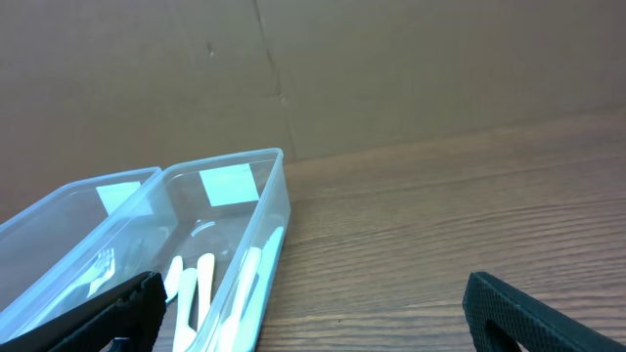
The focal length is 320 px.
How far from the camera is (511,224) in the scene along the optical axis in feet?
1.171

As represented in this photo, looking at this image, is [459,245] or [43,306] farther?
[459,245]

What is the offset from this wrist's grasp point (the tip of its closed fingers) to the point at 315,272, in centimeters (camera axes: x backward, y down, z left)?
(-26.5, 7.6, -0.6)

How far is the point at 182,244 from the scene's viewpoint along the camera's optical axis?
1.527 feet

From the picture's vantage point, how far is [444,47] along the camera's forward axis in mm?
534

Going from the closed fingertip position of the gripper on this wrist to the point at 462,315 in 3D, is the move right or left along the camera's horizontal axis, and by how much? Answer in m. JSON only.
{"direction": "right", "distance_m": 0.133}

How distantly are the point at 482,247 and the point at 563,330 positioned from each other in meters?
0.313

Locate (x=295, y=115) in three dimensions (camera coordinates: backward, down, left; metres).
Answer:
(-0.607, -0.112, 0.027)

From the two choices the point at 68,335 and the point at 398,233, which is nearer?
the point at 68,335

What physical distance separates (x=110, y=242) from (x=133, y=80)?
36.0 centimetres

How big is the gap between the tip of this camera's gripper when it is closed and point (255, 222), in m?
0.218

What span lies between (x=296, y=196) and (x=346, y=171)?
0.334ft

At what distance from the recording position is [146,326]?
0.086m

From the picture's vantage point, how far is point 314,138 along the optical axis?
62.6 cm

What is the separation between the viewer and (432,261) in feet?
1.102

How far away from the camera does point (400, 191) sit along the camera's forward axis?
0.468 metres

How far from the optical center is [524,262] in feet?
1.009

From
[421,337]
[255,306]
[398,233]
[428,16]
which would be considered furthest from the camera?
[428,16]

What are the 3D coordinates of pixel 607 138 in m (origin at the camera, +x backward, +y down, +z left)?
(-0.470, -0.054, -0.445)

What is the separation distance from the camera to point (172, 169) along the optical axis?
0.472m

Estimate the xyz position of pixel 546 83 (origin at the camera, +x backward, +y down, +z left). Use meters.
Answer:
(-0.549, -0.159, -0.412)

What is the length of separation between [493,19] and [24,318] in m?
0.694

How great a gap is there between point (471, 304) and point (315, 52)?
52.4cm

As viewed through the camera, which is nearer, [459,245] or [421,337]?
[421,337]

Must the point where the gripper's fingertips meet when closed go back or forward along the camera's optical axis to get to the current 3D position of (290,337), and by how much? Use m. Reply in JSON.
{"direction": "forward", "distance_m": 0.198}

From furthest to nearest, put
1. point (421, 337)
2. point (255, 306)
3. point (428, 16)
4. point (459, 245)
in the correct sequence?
point (428, 16), point (459, 245), point (255, 306), point (421, 337)

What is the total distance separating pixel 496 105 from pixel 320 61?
329 mm
